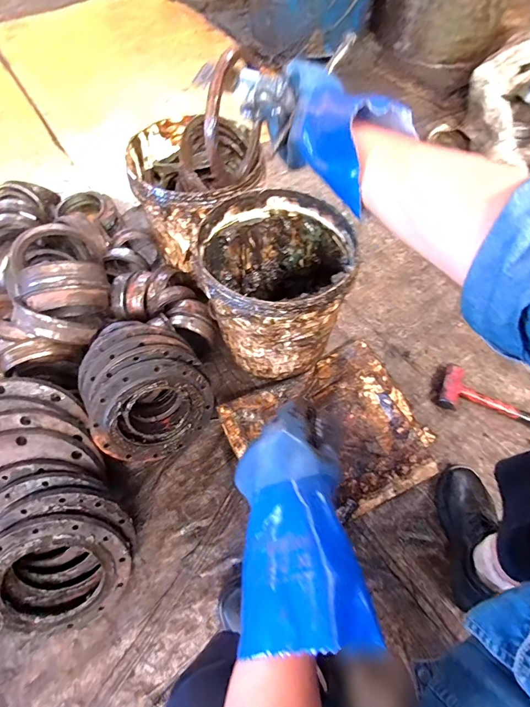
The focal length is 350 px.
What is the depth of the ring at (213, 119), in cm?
54.1
